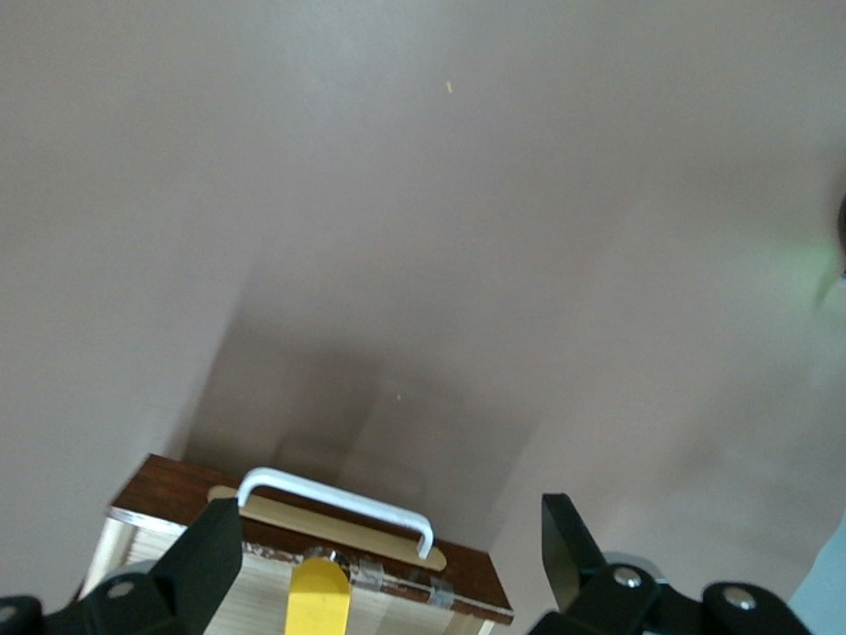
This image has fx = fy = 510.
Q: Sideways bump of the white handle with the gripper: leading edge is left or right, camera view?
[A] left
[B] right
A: A
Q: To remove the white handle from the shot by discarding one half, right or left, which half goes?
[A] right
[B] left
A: B
